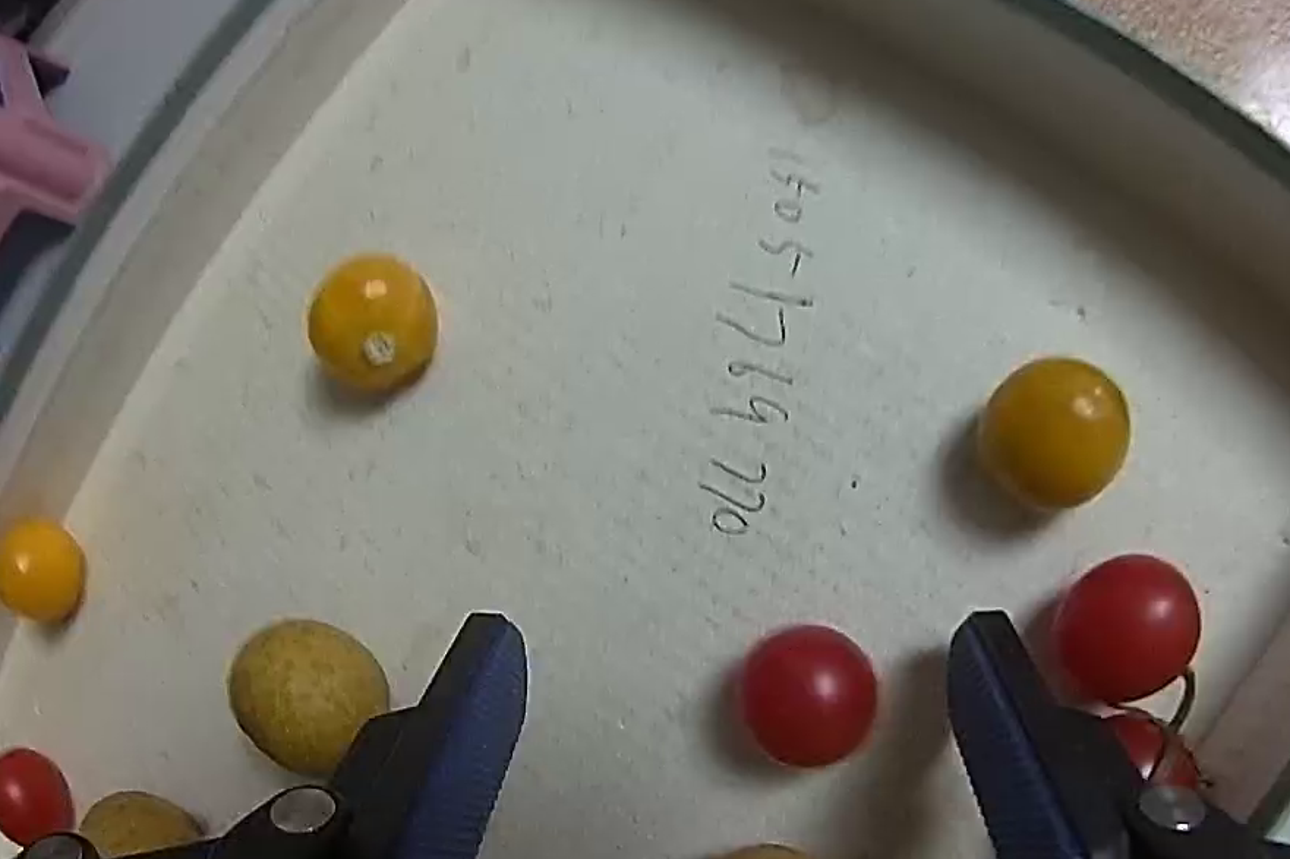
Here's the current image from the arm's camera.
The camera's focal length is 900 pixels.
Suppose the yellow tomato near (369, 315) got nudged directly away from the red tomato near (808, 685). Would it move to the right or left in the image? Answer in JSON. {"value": "left"}
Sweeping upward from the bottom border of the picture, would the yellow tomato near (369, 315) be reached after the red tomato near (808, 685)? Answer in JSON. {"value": "yes"}
